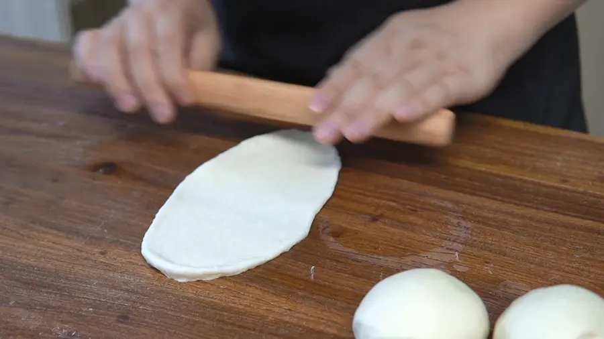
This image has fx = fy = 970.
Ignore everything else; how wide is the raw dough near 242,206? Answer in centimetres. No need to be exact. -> 8 cm
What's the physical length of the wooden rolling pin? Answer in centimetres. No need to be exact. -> 28 cm
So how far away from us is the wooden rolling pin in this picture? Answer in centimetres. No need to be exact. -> 70 cm
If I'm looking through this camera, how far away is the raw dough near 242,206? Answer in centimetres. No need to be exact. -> 67 cm
